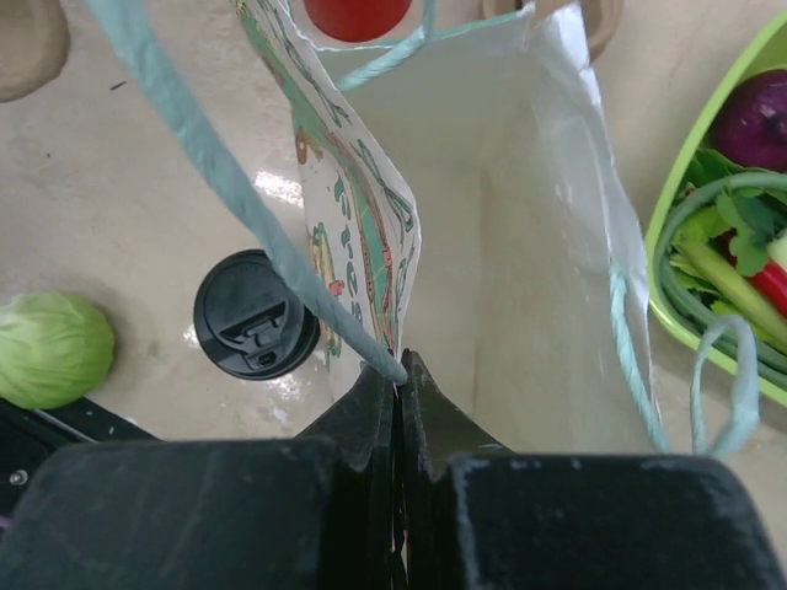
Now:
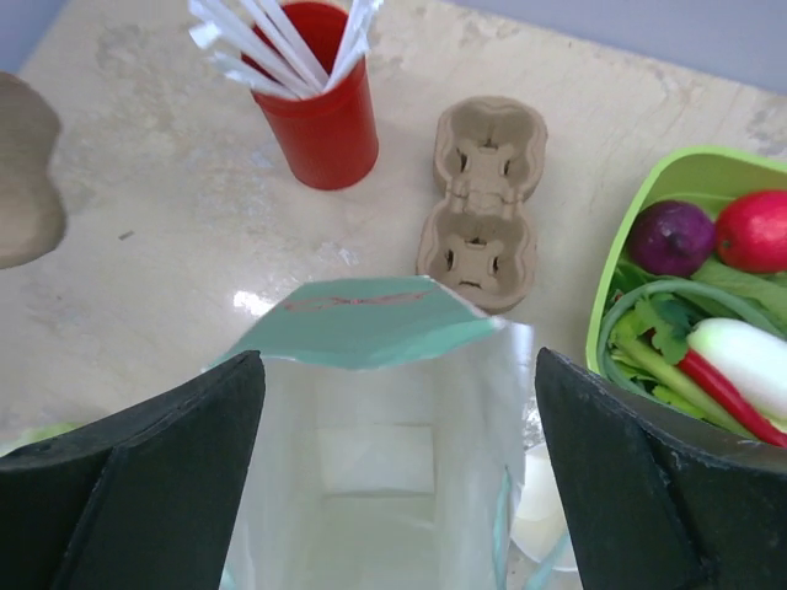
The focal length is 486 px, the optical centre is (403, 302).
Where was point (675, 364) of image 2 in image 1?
[749, 276]
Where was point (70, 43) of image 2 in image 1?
out of view
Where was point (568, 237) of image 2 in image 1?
[636, 116]
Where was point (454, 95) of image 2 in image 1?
out of view
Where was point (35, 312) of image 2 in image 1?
[24, 170]
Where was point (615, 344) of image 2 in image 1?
[676, 248]
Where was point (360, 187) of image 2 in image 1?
[389, 38]
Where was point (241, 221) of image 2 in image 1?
[248, 75]
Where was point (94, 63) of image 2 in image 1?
out of view
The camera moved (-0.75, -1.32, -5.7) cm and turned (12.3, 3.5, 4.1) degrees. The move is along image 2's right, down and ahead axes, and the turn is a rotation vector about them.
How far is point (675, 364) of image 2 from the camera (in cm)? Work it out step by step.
Match in image 1: (749, 276)
Lens distortion: small
Corrected for the turn = (749, 276) rotated by (-12.3, -3.5, -4.1) degrees = (709, 357)
Disparity in x = 709 - 675 = 34 px
Pixels from centre = 709 - 403 = 306 px
Depth = (focal length * move right - pixels from centre * move ahead) / disparity = (486 * (-0.75) - 306 * (-5.7)) / 34 = (-364.5 - (-1744.2)) / 34 = 1379.7 / 34 = 40.6 cm
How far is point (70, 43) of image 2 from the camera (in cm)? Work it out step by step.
Match in image 1: out of view, so can't triangulate
Depth ~ 61.1 cm
